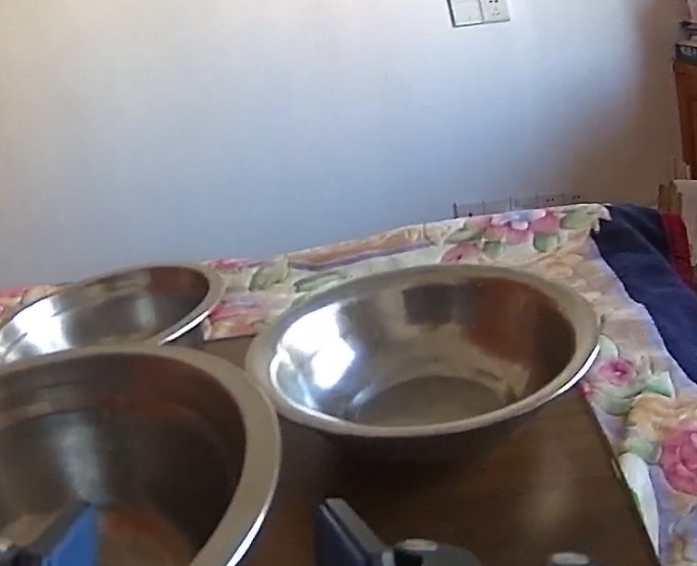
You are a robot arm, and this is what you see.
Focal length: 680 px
The camera sees the spot at (82,319) at a depth of 35 centimeters.
A straight line from the spot at (164,232) to the spot at (530,528) would be 203 centimeters long.
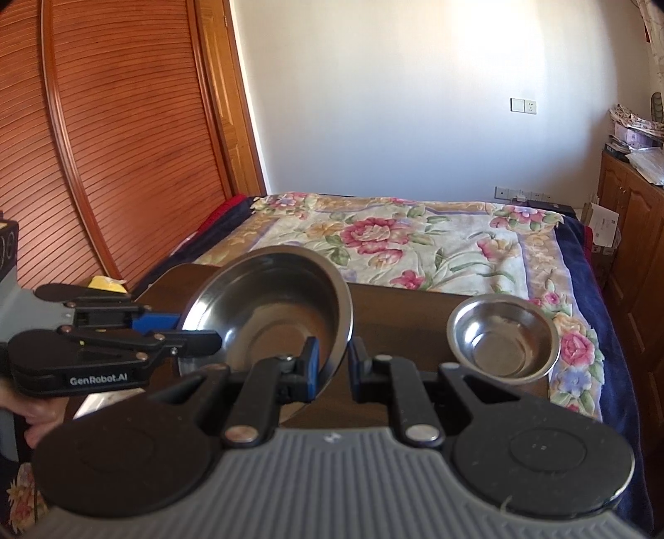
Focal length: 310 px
The camera sees the spot at (320,171) at a depth of 223 centimeters.
A straight line from the spot at (441,35) to the spot at (425,105) would be 50 centimeters long.
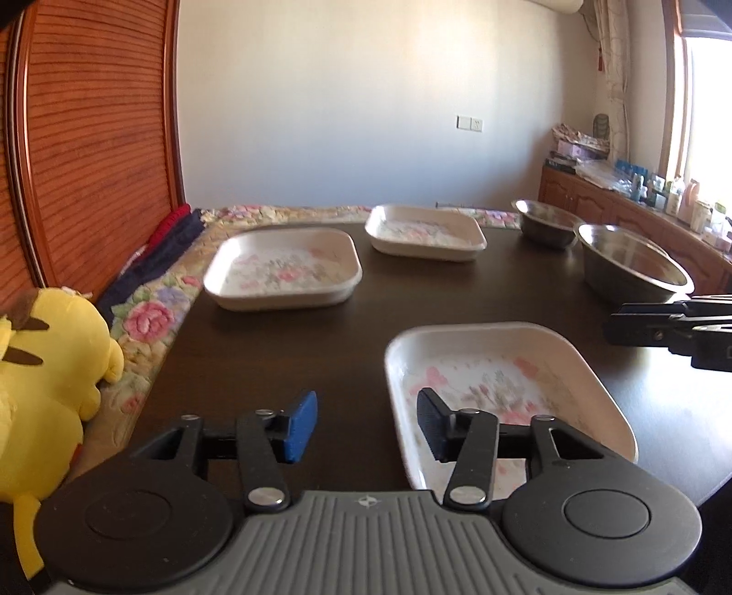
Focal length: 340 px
The camera sees the spot at (228,224) at a depth of 115 centimeters.
A straight line from the spot at (288,97) to the spot at (359,192) would be 78 centimeters long.
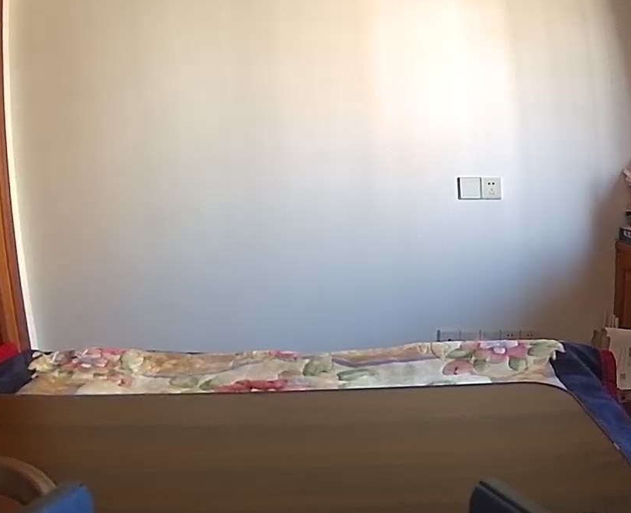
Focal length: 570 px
The camera sees the spot at (505,195) at a depth of 217 centimeters.
A straight line from the spot at (143,104) to the spot at (63,85) would be 40 centimeters long.
